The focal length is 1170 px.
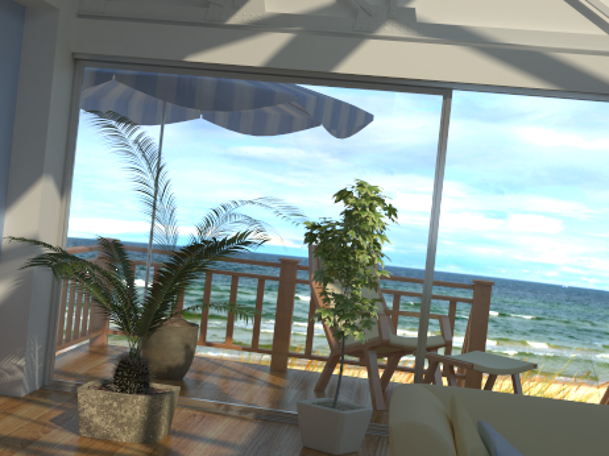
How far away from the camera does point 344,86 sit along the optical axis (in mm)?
6714

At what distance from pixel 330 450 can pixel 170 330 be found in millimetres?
1332

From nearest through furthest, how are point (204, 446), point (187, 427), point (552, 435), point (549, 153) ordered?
point (552, 435)
point (204, 446)
point (187, 427)
point (549, 153)

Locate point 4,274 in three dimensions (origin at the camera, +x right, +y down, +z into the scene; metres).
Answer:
(-1.69, 0.27, 6.48)

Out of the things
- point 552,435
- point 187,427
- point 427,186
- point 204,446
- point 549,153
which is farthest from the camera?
point 549,153

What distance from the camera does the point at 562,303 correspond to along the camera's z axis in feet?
43.0

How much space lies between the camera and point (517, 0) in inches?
260

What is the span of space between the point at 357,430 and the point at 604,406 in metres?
1.99

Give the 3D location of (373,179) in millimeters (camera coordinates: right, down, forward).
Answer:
(386, -274, 6717)

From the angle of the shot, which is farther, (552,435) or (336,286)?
(336,286)

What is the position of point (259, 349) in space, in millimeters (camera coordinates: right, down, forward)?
(-266, 704, 6790)

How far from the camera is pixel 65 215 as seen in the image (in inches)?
270

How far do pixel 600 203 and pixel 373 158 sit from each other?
6.88 metres

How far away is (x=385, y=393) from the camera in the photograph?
6.73 meters

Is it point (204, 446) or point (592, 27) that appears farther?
point (592, 27)

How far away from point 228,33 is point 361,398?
2212 millimetres

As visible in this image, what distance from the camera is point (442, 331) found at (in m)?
7.88

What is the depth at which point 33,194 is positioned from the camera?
647 cm

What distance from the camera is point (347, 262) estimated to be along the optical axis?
5.95 m

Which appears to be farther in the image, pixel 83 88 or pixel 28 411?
pixel 83 88

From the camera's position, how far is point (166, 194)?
6.82 metres

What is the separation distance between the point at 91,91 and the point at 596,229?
299 inches

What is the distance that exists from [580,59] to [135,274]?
2764 mm
